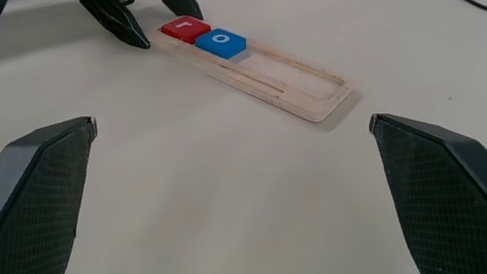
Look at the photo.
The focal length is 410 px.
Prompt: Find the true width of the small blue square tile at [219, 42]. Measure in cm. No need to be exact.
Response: Close to 4 centimetres.

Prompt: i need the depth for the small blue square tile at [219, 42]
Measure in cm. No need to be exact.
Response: 33 centimetres.

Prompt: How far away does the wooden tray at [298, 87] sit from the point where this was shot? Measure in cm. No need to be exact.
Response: 29 centimetres from the camera.

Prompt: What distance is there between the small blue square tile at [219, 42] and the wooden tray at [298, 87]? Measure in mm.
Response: Roughly 78 millimetres in a straight line.

